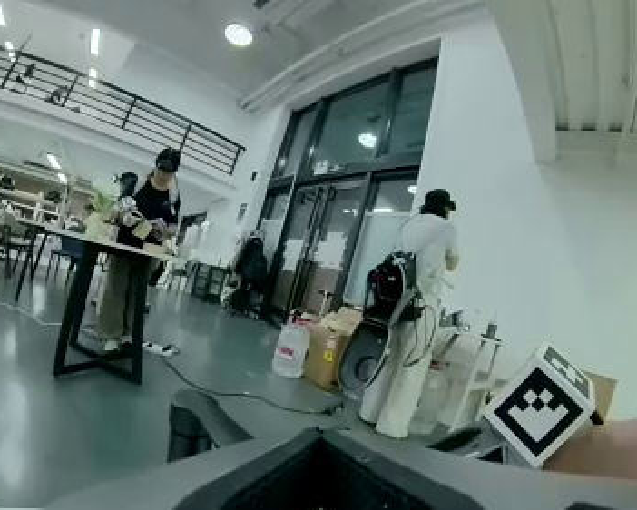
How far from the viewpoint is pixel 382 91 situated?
4182mm

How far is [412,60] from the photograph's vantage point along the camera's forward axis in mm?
3726

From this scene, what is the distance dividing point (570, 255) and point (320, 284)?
2.955 meters

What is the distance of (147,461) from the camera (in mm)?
728

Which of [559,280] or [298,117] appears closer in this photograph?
[559,280]

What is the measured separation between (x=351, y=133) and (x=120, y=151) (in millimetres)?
4166

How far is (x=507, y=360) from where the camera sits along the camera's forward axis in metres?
1.786

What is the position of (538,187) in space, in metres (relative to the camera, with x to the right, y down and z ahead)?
(1.854, -0.633, 1.971)

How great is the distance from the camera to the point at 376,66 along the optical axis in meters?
4.031

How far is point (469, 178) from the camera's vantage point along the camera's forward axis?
95.64 inches

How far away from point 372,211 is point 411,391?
2630mm

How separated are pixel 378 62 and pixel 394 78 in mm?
383

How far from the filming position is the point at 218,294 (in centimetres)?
521.4

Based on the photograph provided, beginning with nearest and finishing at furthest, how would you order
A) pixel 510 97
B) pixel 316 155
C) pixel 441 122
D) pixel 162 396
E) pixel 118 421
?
pixel 118 421
pixel 162 396
pixel 510 97
pixel 441 122
pixel 316 155

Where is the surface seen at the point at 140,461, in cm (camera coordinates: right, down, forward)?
(-66.0, 73.1, 71.1)

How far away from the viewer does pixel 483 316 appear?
2.016m

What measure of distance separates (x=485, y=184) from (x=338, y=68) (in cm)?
358.1

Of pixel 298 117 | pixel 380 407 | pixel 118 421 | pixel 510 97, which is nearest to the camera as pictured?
pixel 118 421

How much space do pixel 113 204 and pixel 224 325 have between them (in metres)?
2.493

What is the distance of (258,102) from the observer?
5.783 m

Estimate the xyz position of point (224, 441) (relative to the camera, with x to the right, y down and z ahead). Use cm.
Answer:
(-6.0, 11.6, 14.1)

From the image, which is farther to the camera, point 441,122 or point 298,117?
point 298,117
